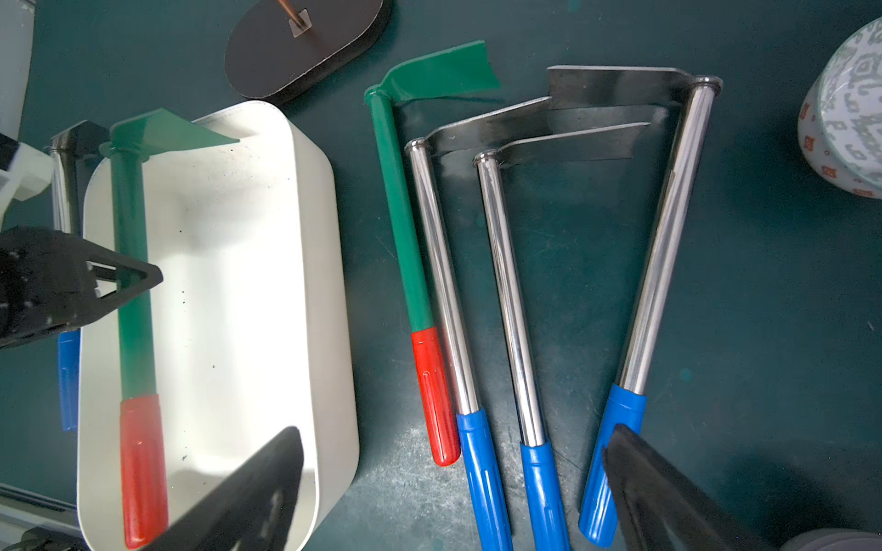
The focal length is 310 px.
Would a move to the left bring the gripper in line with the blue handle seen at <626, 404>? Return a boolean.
false

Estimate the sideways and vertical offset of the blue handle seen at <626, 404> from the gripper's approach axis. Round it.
right 13 centimetres; down 10 centimetres

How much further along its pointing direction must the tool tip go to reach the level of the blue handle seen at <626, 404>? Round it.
11 centimetres

